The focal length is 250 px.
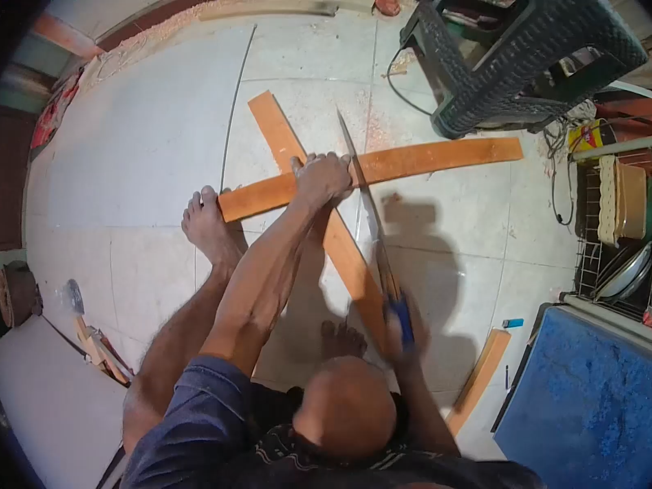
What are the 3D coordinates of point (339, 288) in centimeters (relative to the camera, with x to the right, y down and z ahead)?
(3.0, 10.1, 57.0)

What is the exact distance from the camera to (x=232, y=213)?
0.491 m

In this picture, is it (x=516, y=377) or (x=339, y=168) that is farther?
(x=516, y=377)

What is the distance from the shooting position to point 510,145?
1.561ft

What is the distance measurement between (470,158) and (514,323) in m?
0.471

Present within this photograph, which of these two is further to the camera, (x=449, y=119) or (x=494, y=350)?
(x=494, y=350)

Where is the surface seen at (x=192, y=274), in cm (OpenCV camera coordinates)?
(-35.1, 7.6, 58.6)

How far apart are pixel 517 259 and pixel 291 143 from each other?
646 millimetres

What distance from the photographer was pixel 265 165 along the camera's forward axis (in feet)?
1.839

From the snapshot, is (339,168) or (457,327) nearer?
(339,168)

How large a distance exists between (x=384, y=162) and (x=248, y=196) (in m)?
0.289

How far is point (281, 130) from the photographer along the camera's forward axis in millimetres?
516

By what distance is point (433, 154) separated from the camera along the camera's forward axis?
478mm

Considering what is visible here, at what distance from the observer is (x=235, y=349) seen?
222 mm

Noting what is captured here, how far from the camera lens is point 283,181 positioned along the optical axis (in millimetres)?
501

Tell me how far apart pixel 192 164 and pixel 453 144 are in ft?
2.119

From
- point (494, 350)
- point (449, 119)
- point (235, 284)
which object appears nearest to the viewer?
point (235, 284)

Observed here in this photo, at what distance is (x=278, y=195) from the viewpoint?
0.491 meters

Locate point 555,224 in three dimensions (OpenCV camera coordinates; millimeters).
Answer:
(672, -66, 505)

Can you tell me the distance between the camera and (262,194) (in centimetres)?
49.4

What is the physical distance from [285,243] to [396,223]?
0.307 m

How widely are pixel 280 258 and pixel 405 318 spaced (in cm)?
21.4

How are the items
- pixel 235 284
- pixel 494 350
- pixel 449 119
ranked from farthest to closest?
pixel 494 350 → pixel 449 119 → pixel 235 284
